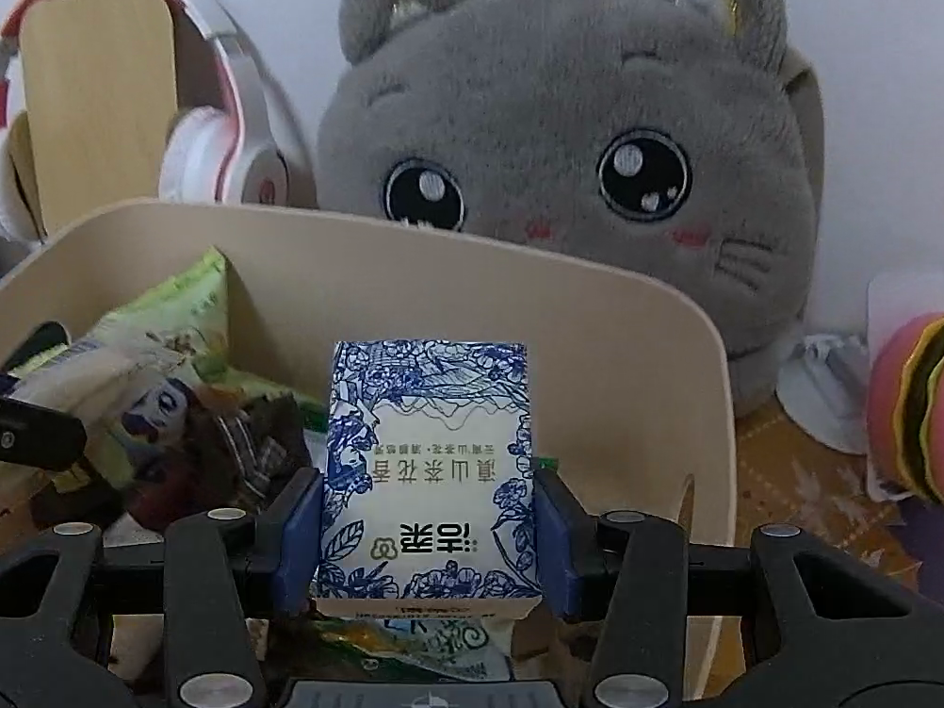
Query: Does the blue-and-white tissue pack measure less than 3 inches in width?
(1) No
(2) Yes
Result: 2
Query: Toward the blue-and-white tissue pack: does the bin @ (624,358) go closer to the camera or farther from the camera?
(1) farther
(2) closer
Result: 2
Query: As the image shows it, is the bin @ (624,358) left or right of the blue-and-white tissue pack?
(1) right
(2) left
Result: 1
